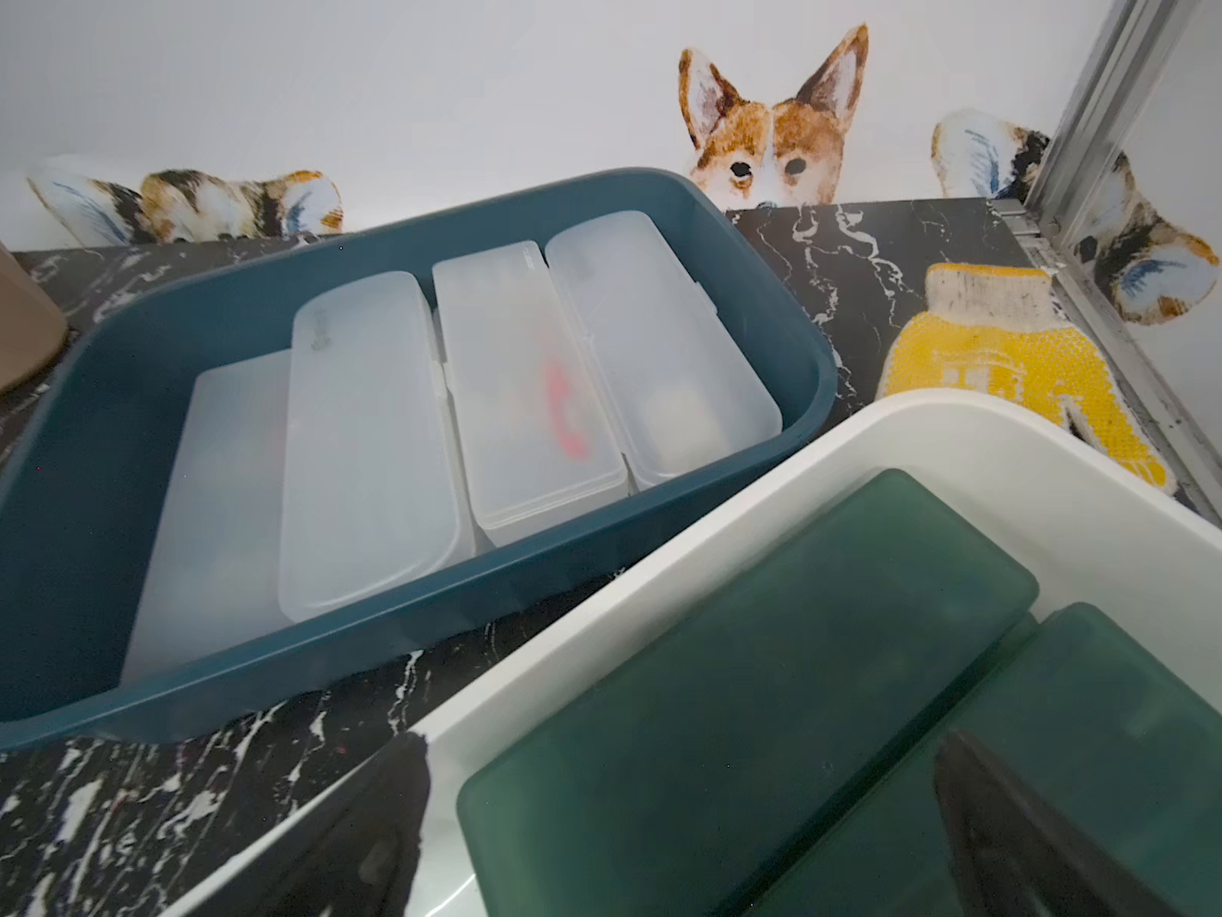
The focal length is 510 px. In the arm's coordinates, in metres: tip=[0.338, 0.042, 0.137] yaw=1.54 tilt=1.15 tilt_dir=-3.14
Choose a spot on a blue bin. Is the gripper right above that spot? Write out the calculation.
Blue bin: pixel (75, 609)
Going straight down, the gripper lands at: (700, 809)
Offset right in the image ≈ -0.255 m
Offset up in the image ≈ 0.065 m
Image right, in the arm's axes = (cos(yaw), sin(yaw)) = (cos(1.54), sin(1.54)) = (0.031, 1.000)
Image up, in the arm's axes = (-sin(yaw), cos(yaw)) = (-1.000, 0.031)
Move = offset right × image right + offset up × image up = -0.255 × (0.031, 1.000) + 0.065 × (-1.000, 0.031) = (-0.073, -0.253) m
Target = tip + move = (0.338, 0.042) + (-0.073, -0.253) = (0.265, -0.211) m
Distance to move = √((-0.073)² + (-0.253)²) = 0.263 m
Lined up (within 0.02 m)? 0.263 ≥ 0.02, so no
